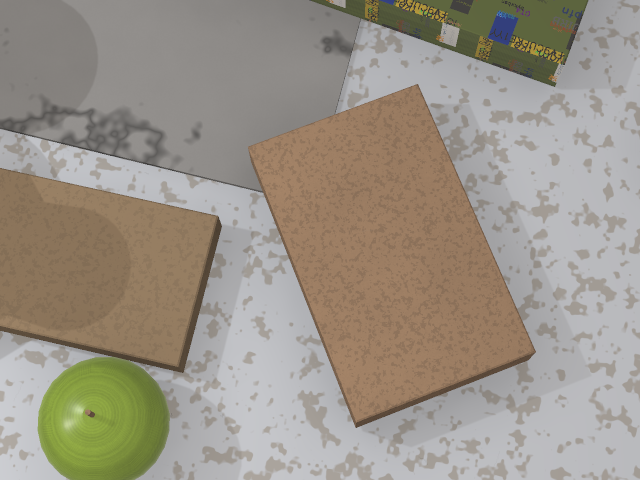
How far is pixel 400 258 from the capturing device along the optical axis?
1.935 ft

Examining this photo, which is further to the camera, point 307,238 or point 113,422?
point 307,238

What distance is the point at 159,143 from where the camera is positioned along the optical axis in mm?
636

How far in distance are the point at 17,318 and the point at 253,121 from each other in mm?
160

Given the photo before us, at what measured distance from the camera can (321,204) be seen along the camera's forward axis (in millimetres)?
598

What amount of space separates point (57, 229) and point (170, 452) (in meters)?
0.126

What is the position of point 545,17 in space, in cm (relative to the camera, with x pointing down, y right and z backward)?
(-11.5, 11.6, -61.8)

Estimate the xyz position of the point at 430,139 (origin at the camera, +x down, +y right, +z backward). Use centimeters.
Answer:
(-5.1, 5.6, -60.6)

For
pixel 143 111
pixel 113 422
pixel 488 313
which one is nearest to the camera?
pixel 113 422

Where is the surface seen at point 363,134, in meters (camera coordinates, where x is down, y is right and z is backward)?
(-0.054, 0.022, -0.607)

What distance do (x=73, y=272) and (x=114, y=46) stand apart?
0.434 ft

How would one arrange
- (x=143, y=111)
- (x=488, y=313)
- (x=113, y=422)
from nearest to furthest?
(x=113, y=422)
(x=488, y=313)
(x=143, y=111)

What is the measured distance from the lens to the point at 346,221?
59.5cm

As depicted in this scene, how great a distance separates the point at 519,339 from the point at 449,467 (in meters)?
0.073

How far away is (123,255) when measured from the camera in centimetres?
60.1

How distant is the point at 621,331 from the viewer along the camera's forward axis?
0.608 m

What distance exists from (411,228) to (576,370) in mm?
111

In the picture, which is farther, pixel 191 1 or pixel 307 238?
pixel 191 1

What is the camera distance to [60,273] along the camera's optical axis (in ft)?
1.966

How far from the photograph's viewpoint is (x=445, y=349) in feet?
1.895

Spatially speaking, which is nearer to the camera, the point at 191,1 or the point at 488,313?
the point at 488,313

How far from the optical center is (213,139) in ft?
2.085

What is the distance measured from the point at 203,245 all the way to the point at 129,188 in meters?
0.060
